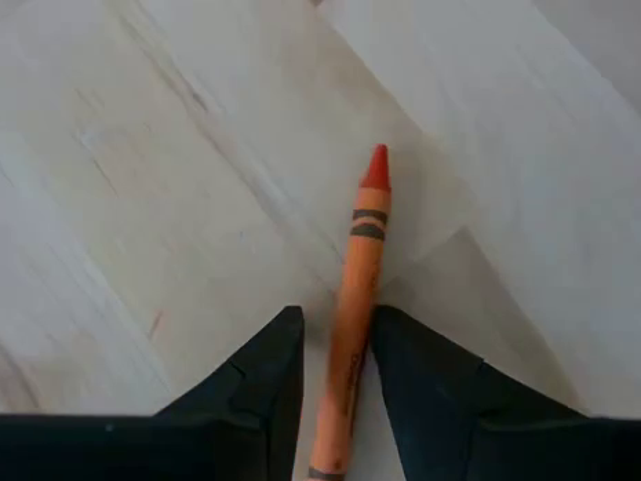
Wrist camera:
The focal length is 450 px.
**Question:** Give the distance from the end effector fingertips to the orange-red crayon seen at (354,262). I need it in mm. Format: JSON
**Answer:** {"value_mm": 20}

